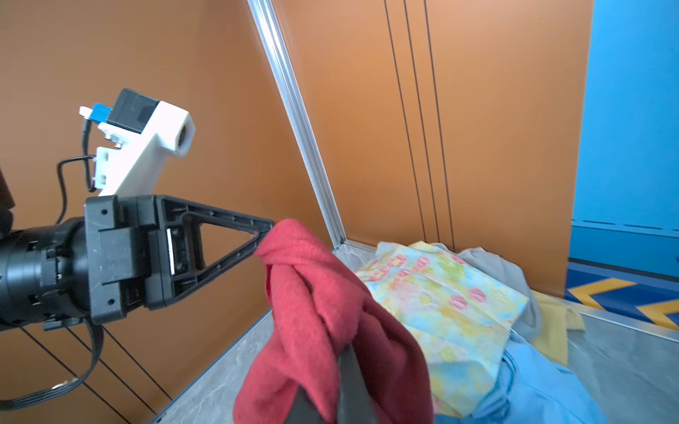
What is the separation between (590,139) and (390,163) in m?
0.348

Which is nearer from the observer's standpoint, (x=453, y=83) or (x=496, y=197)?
(x=453, y=83)

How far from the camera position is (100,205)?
0.432 ft

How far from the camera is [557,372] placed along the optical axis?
12.31 inches

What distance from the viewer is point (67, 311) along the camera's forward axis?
0.467ft

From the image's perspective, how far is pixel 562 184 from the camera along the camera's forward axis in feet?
1.295

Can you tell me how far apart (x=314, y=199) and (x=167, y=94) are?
1.559 ft

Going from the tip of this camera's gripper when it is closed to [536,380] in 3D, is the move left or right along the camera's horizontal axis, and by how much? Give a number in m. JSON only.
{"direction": "right", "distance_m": 0.255}

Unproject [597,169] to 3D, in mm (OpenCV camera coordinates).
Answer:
(402, -50, 359)

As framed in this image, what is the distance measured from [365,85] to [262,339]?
0.631 metres

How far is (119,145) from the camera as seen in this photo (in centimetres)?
18.0

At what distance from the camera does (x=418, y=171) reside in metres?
0.568

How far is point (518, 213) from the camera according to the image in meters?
0.460

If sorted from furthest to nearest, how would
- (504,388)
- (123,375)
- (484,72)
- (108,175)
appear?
(123,375), (484,72), (504,388), (108,175)

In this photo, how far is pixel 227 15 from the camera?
1.896ft

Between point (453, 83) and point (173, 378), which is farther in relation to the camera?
point (173, 378)

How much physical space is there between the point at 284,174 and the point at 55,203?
1.559ft

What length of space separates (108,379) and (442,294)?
692 millimetres

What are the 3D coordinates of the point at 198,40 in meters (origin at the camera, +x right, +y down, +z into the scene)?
(-0.303, -0.352, 0.542)

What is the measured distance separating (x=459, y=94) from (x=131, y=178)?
0.493m

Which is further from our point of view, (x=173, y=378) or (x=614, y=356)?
(x=173, y=378)

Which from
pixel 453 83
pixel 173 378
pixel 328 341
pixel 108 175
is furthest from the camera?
pixel 173 378

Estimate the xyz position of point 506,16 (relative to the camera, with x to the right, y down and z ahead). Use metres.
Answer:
(0.257, -0.259, 0.349)

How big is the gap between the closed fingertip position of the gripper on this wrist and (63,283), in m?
0.159

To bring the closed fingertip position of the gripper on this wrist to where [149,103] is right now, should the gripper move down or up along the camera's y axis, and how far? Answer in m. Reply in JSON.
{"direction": "up", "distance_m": 0.121}

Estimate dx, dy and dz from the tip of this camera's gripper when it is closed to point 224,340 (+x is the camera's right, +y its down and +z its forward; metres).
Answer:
(-0.294, 0.299, 0.561)

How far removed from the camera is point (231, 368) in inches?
21.82
